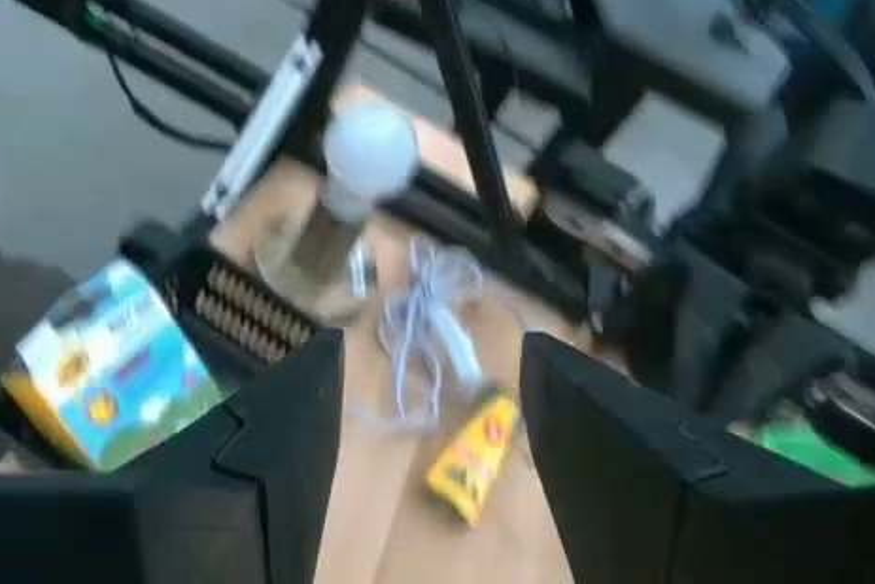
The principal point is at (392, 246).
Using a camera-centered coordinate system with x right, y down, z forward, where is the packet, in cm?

[-12.3, 5.5, 28.1]

